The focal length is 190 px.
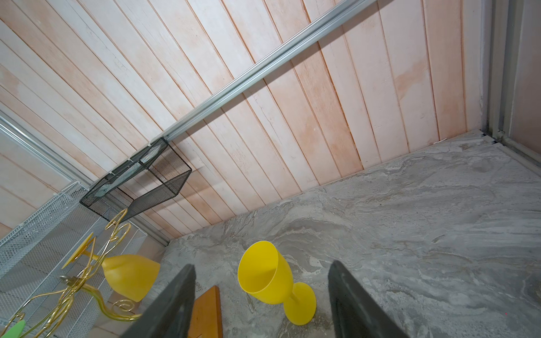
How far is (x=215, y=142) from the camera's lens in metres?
0.607

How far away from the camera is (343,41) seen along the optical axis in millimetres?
397

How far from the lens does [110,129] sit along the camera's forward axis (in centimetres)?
63.0

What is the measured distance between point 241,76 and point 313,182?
0.383 meters

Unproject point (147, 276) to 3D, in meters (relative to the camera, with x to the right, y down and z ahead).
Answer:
(-0.266, 0.242, 0.448)

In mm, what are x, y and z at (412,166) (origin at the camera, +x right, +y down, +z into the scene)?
(383, -1, 472)

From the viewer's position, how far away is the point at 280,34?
0.410 meters

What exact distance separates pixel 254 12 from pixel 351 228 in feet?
1.657

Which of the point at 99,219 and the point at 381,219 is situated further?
the point at 99,219

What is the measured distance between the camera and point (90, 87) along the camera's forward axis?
1.814ft

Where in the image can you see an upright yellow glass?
(266,272)

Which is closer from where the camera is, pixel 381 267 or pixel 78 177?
pixel 381 267

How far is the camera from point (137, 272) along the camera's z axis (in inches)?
17.28

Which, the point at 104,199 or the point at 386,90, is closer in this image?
the point at 386,90

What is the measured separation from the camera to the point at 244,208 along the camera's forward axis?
29.60 inches

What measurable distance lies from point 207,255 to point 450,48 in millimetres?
836

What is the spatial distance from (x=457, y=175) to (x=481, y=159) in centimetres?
5.5

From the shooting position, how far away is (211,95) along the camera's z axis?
52.4cm
